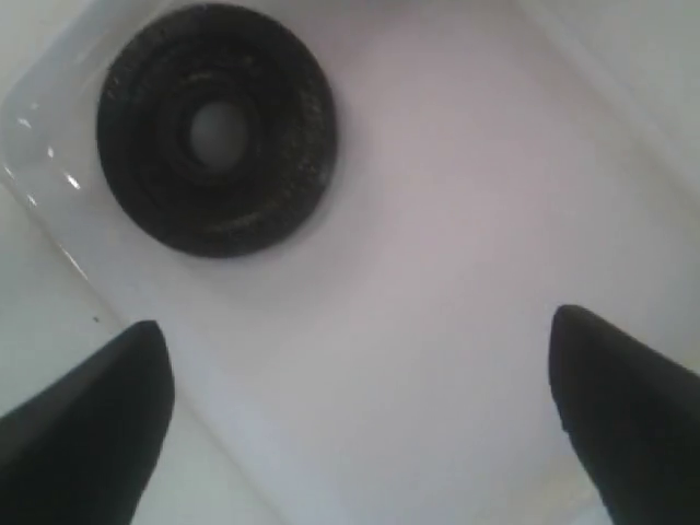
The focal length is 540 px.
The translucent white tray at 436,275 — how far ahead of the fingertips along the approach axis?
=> I'd say 85 mm.
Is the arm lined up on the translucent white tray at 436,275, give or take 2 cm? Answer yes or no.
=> no
